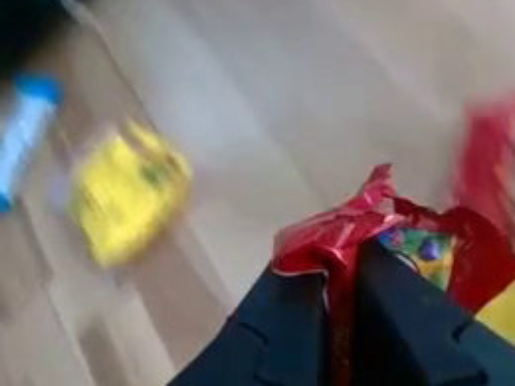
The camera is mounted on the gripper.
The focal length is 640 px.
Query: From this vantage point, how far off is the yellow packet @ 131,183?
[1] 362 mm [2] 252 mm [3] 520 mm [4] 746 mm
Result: 1
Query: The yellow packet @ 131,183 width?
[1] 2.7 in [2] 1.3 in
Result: 1
